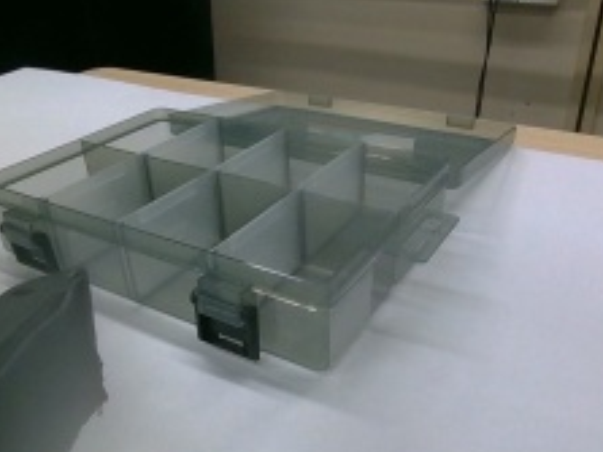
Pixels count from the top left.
Euclidean the spot at pixel (x=198, y=426)–the spot at pixel (x=290, y=41) (metres)	1.56
the spot at pixel (x=315, y=144) distance from viewpoint (metres)	0.33
Euclidean distance the spot at pixel (x=420, y=41) to the spot at pixel (x=552, y=115) (metres)	0.37
the spot at pixel (x=206, y=318) depth from viewpoint (metres)	0.22
distance from camera to the spot at pixel (x=290, y=41) (metres)	1.65
closer one (the spot at pixel (x=198, y=426), the spot at pixel (x=420, y=41))	spot at pixel (x=198, y=426)
the spot at pixel (x=158, y=9) depth value (metres)	1.43
